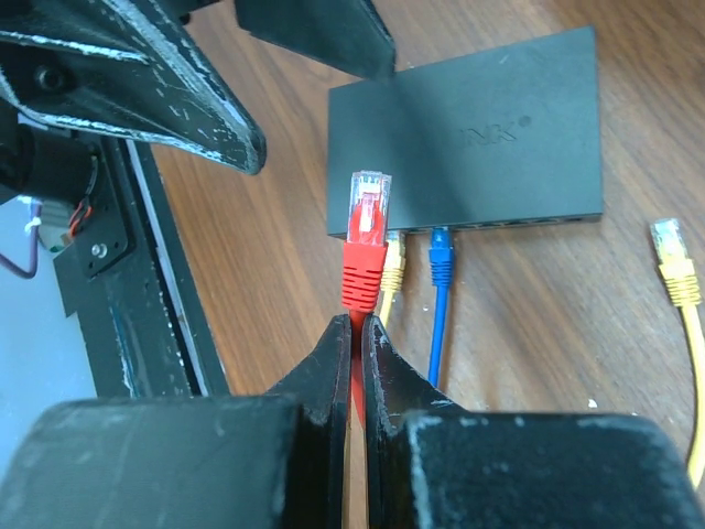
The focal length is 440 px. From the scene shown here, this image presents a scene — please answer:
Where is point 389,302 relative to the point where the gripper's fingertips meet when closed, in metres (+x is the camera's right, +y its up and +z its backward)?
(0.019, -0.001, -0.117)

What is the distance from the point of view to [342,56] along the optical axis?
15.1 cm

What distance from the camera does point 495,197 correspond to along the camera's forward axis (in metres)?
0.236

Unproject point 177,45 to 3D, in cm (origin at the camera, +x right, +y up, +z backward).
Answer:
(-4.3, 5.2, -10.0)

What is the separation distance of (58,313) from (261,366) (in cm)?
25.9

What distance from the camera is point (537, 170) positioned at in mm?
228

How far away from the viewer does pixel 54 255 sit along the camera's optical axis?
44.7cm

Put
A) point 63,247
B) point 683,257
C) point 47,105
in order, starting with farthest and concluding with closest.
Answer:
point 63,247 → point 683,257 → point 47,105

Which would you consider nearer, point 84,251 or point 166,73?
point 166,73

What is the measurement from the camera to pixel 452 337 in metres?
0.265

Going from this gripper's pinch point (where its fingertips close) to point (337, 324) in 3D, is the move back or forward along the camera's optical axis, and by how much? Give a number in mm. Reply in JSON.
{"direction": "back", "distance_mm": 19}

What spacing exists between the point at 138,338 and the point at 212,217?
0.428 ft

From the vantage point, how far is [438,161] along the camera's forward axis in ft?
0.825

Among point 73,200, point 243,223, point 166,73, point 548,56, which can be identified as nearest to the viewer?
point 166,73

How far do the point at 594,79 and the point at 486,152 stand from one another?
0.062 m

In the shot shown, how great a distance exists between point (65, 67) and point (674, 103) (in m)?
0.270

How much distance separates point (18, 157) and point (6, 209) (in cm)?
19.8

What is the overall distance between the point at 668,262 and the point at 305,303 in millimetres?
219

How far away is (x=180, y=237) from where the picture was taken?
1.231 feet

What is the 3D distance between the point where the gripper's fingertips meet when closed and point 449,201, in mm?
125

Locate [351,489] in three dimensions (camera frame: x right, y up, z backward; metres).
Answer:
(-0.006, -0.145, -0.287)

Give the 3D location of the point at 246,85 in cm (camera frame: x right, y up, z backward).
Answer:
(-9.5, 15.3, -35.4)

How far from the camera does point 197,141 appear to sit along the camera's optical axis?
0.386 ft

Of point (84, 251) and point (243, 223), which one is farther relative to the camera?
point (84, 251)

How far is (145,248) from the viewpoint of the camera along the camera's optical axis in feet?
1.277

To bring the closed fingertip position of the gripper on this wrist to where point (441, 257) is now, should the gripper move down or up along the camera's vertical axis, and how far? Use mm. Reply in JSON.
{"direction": "up", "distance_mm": 26}

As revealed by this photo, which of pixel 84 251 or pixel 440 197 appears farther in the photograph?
pixel 84 251
